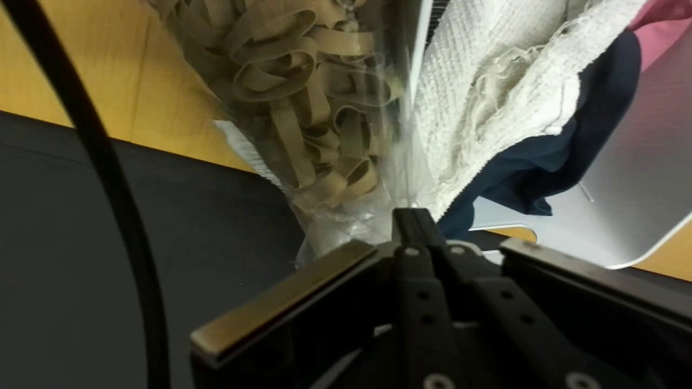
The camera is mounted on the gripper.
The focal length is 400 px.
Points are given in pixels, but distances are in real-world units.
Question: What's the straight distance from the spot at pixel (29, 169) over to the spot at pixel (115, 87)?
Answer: 5.9 inches.

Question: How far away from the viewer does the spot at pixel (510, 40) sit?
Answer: 10.8 inches.

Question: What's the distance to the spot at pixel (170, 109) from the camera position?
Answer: 16.4 inches.

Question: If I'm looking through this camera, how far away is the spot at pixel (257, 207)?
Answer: 20.1 inches.

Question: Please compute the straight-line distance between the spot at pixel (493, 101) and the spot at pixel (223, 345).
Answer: 10.4 inches.

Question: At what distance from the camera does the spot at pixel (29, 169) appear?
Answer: 17.1 inches.

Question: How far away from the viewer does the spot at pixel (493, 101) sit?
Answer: 11.4 inches.

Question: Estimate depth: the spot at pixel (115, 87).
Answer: 15.3 inches.

